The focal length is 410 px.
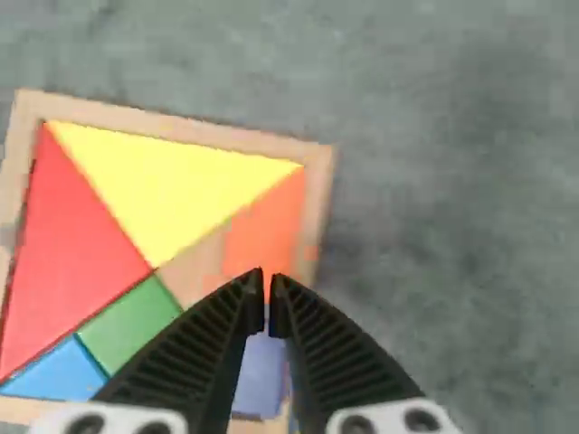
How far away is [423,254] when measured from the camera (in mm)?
174

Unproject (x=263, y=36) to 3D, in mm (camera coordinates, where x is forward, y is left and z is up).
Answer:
(170, 14, 75)

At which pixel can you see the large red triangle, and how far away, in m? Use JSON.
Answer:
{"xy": [67, 235], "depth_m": 0.150}

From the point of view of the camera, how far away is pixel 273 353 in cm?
16.4

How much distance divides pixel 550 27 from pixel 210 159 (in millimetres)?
162

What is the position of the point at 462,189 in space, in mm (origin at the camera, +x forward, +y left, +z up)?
(176, -71, 12)

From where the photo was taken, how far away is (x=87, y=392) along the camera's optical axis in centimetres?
15.1

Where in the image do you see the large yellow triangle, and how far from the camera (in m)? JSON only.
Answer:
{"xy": [171, 186], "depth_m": 0.155}

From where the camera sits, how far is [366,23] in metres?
0.175

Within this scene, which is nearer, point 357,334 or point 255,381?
point 357,334

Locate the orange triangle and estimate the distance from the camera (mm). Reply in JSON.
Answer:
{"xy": [266, 230], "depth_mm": 160}

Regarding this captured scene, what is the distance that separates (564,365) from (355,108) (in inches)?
5.60

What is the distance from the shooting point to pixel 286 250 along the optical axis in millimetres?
161

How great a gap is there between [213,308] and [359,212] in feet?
0.274

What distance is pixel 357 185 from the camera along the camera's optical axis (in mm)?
172

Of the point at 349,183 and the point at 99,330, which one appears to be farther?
the point at 349,183

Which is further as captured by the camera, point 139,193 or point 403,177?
point 403,177

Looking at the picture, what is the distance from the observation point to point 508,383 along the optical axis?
6.84 inches

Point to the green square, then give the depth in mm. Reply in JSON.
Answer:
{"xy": [131, 321], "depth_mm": 153}

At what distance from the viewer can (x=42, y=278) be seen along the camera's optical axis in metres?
0.150

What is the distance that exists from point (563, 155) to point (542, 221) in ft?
0.101

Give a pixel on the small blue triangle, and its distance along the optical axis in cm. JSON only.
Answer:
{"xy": [53, 376], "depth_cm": 15.0}
